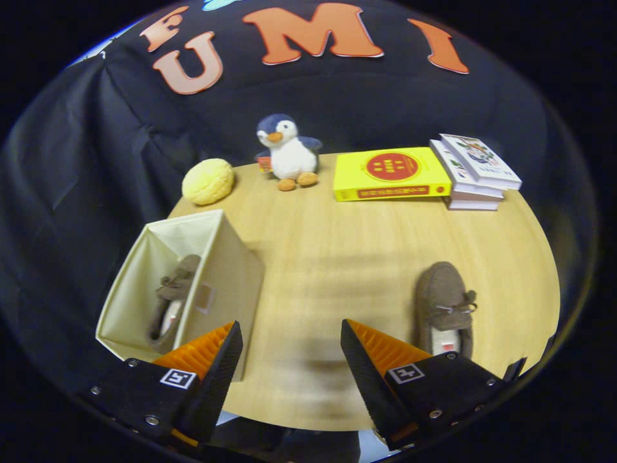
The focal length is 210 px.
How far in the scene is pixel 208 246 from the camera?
235 millimetres

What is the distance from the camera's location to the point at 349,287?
0.34 m

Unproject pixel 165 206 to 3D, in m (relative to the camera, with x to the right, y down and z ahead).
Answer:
(-0.756, -0.166, 0.934)

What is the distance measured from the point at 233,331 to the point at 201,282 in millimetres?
113

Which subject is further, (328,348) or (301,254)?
(301,254)

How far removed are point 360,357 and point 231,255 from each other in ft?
0.77

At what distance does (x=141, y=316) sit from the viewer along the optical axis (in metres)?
0.26

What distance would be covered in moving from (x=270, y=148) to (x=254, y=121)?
29.8cm

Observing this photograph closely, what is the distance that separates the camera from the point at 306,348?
276 mm

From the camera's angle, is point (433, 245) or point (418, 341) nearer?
point (418, 341)

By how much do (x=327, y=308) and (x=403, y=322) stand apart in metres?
0.13

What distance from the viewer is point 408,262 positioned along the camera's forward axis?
0.35 metres

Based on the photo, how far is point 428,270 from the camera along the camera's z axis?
28.4 centimetres

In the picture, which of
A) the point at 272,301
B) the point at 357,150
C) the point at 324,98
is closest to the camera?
the point at 272,301

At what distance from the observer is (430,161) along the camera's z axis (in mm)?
427

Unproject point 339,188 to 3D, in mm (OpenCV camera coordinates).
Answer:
(69, -109, 456)

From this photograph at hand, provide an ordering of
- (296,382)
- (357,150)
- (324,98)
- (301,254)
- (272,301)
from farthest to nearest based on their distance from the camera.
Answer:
1. (357,150)
2. (324,98)
3. (301,254)
4. (272,301)
5. (296,382)

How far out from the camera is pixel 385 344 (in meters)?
0.10

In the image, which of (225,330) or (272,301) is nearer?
(225,330)

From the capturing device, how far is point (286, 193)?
0.55m

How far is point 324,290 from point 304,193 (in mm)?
297

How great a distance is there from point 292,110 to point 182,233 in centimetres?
57.8

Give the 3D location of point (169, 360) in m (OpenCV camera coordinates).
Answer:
(-0.070, 0.077, 0.071)
